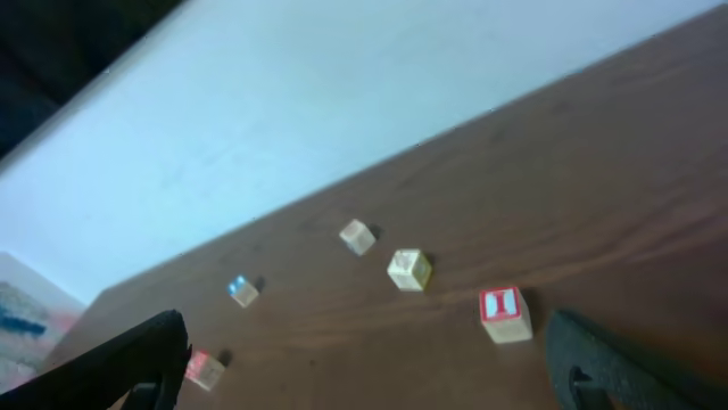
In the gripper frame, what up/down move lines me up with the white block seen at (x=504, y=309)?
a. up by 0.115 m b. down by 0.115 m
b. down by 0.115 m
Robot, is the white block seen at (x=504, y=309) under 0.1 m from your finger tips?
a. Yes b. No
b. No
